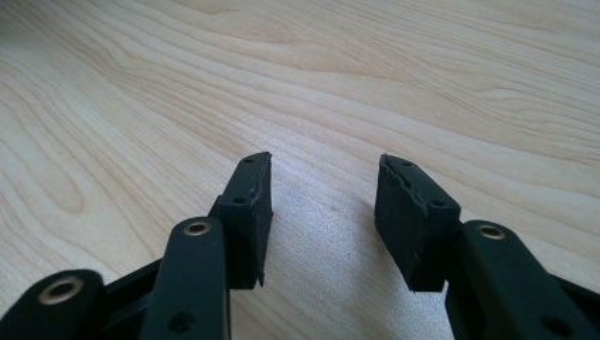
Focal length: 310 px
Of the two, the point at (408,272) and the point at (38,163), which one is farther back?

The point at (38,163) is the more distant one.

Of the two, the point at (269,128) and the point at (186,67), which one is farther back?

The point at (186,67) is the more distant one.

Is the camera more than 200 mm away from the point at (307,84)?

no

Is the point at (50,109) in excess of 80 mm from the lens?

yes

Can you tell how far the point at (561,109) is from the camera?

Approximately 141 mm.

